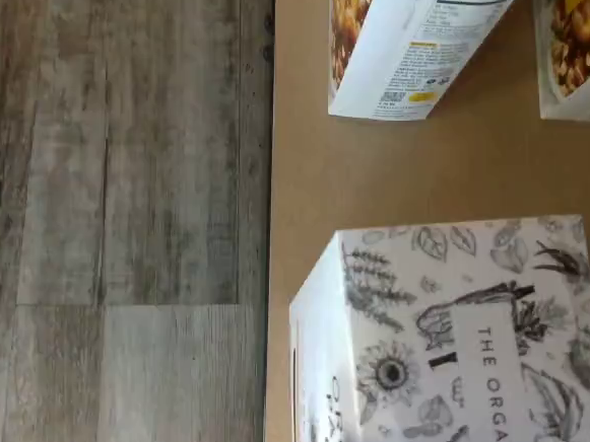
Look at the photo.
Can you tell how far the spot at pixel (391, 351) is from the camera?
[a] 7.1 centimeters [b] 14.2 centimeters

b

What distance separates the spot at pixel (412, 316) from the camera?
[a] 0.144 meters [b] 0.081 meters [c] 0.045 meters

a

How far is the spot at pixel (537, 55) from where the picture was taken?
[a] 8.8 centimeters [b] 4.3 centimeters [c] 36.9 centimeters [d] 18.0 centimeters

c

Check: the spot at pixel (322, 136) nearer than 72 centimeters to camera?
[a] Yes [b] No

a

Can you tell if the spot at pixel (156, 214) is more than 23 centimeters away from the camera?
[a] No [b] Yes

b

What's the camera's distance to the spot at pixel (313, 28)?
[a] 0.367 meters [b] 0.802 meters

a

